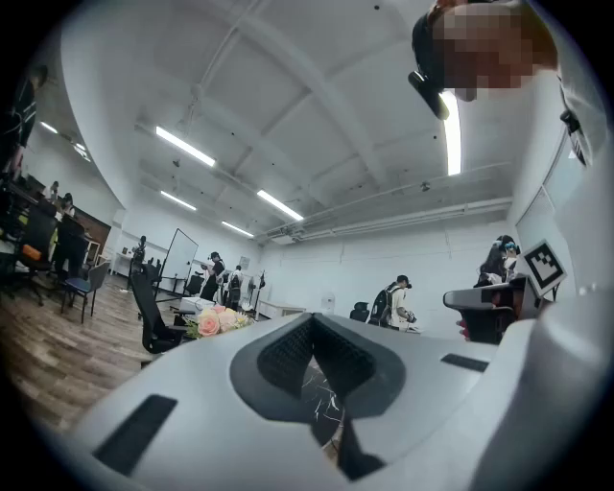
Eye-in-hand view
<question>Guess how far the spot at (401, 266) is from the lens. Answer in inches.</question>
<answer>105.6 in.</answer>
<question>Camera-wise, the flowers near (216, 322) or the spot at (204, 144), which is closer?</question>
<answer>The flowers near (216, 322).</answer>
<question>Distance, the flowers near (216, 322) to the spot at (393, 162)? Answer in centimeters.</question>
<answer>341.1 cm.</answer>
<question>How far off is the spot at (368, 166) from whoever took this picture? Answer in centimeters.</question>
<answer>257.0 cm.</answer>
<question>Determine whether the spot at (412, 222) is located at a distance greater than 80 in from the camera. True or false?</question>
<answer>True.</answer>
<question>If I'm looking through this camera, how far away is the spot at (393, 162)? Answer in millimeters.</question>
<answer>2444 mm.</answer>
